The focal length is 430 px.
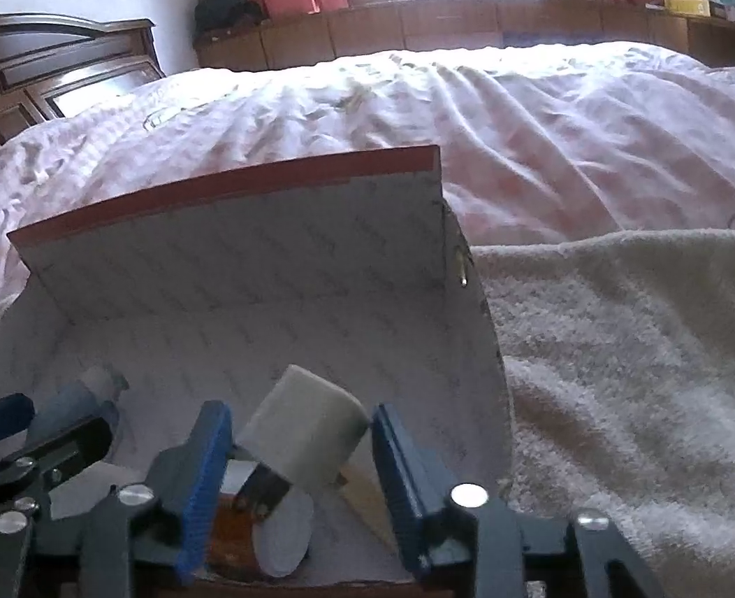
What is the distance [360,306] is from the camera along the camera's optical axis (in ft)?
0.783

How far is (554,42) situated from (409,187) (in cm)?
234.1

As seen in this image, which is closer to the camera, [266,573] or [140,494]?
[140,494]

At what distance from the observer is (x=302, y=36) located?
1.988 m

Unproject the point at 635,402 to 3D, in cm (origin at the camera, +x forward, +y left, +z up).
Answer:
(17.1, -13.0, -4.7)

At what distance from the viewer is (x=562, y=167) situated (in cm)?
30.0

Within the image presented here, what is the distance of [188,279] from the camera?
0.788ft

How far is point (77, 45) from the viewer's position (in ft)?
3.667

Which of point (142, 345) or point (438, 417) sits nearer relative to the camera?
point (438, 417)

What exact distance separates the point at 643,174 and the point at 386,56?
1.046 m

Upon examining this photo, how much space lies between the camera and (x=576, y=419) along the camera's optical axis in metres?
0.171

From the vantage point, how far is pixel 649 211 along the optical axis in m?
0.254

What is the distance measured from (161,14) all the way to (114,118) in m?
1.517

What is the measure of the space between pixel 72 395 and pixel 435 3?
2350 mm

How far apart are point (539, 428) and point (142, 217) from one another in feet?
0.741

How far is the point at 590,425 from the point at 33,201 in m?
0.737

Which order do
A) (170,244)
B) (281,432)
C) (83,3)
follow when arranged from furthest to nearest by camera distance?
(83,3) → (170,244) → (281,432)

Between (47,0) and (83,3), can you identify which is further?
(83,3)

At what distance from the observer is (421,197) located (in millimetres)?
195

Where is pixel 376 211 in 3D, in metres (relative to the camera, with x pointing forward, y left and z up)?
(0.204, -0.005, 0.042)

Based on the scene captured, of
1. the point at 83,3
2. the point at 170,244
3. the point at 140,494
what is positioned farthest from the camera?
the point at 83,3

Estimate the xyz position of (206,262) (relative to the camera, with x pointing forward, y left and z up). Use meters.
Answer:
(0.231, 0.091, 0.021)

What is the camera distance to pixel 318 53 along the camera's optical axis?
80.28 inches
